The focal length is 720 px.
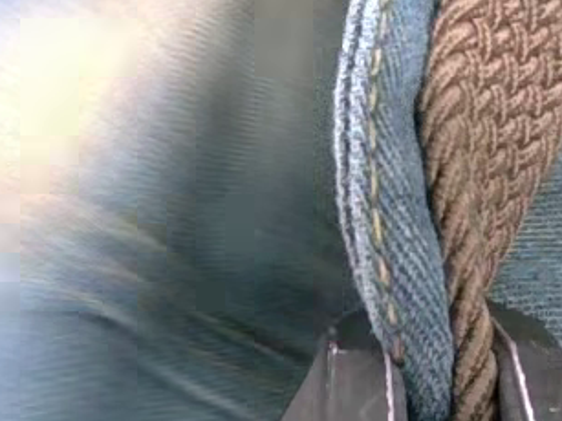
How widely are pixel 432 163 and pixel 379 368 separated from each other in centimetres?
2.4

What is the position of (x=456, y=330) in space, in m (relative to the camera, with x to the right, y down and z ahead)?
(0.018, 0.013, 0.074)

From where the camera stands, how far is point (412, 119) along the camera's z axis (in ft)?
0.259

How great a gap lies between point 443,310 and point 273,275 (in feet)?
0.108

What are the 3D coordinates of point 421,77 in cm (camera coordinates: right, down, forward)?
(1.6, -1.5, 8.0)

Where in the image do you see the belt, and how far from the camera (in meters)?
(555, 61), 0.085 meters

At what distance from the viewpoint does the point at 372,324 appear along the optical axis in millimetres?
75

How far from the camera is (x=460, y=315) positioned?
2.93 inches

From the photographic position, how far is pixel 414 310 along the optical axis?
2.81 inches

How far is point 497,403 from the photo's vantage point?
2.82 inches

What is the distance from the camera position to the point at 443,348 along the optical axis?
7.2 cm

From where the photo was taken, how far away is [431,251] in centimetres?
7.4

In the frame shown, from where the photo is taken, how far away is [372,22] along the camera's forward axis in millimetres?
76
